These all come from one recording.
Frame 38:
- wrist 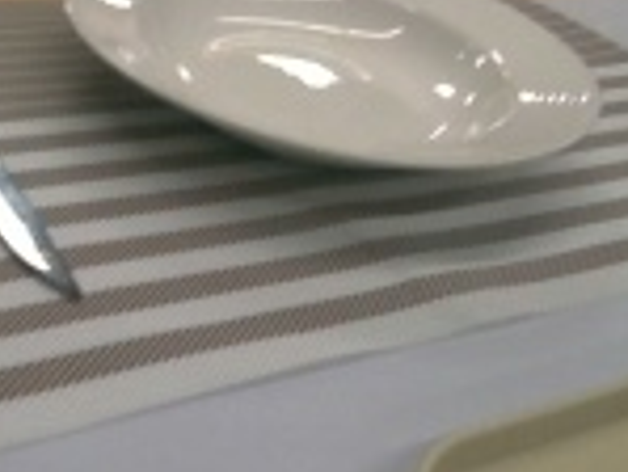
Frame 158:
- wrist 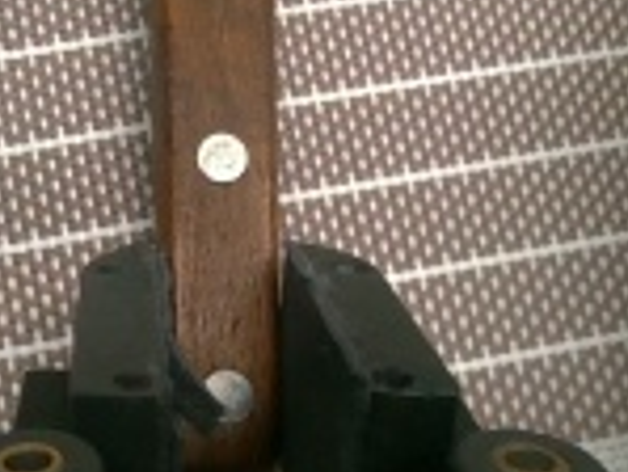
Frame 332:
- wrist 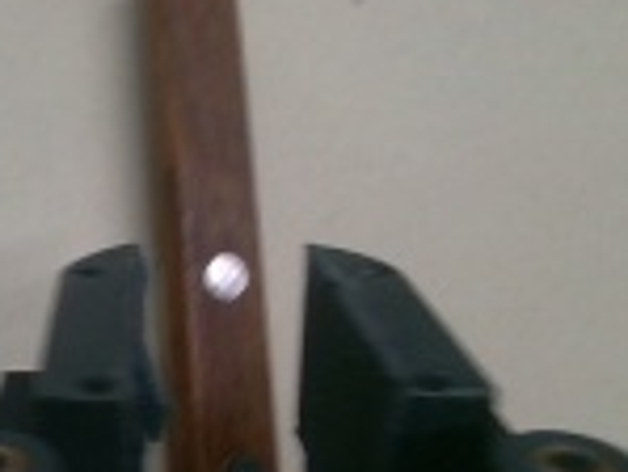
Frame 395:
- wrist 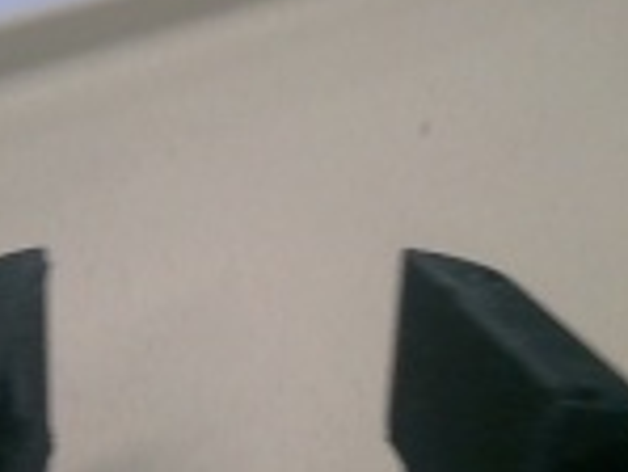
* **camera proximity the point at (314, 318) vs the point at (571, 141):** The point at (314, 318).
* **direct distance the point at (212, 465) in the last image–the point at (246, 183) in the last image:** 6 cm.
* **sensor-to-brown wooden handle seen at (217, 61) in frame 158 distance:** 10 cm.
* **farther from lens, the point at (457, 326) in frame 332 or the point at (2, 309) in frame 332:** The point at (457, 326) in frame 332.
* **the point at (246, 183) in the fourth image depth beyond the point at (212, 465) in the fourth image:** 4 cm.
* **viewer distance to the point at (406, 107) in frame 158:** 13 cm.
